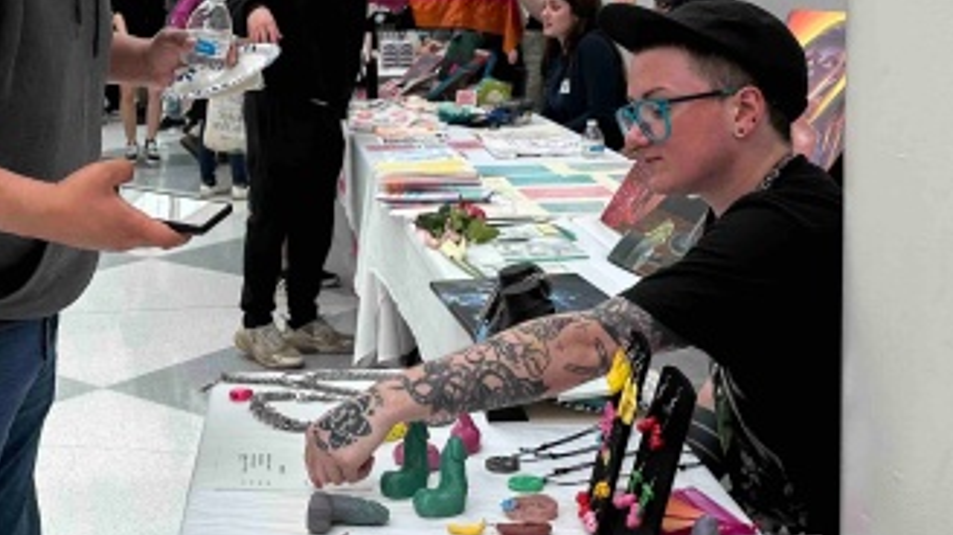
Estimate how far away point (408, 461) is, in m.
1.539
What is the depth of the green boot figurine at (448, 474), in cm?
148.4
